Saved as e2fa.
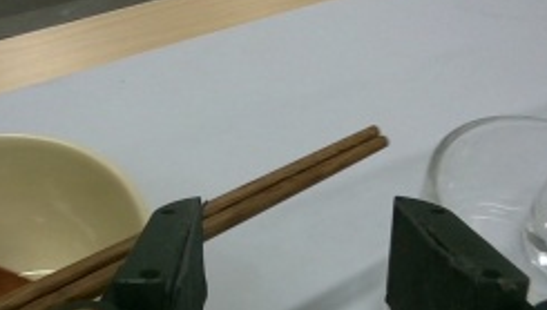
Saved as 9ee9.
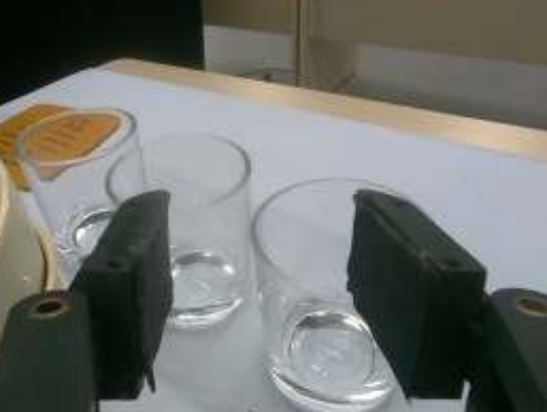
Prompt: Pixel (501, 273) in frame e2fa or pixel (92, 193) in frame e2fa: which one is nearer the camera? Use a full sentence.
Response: Looking at pixel (501, 273) in frame e2fa and pixel (92, 193) in frame e2fa, the camera sits closer to pixel (501, 273) in frame e2fa.

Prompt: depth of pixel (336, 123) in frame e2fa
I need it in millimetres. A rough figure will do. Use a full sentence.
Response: Along the camera's viewing axis, pixel (336, 123) in frame e2fa is 291 mm out.

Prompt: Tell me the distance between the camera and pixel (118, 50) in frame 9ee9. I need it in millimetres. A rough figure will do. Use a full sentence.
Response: Pixel (118, 50) in frame 9ee9 has a depth from the camera of 1293 mm.

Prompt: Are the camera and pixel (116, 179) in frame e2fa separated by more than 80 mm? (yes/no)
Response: Yes

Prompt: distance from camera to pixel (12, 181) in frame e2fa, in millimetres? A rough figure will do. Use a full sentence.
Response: The distance from the camera to pixel (12, 181) in frame e2fa is 180 mm.

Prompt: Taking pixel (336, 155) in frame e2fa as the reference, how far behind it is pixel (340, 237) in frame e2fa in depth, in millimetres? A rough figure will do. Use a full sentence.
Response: Pixel (340, 237) in frame e2fa sits deeper in the scene than pixel (336, 155) in frame e2fa, by 67 mm.

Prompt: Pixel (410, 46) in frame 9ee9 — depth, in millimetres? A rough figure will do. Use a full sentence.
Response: Pixel (410, 46) in frame 9ee9 appears at a camera distance of 1630 mm.

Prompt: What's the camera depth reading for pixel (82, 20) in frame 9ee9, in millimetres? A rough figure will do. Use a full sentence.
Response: The camera is separated from pixel (82, 20) in frame 9ee9 by 1154 mm.

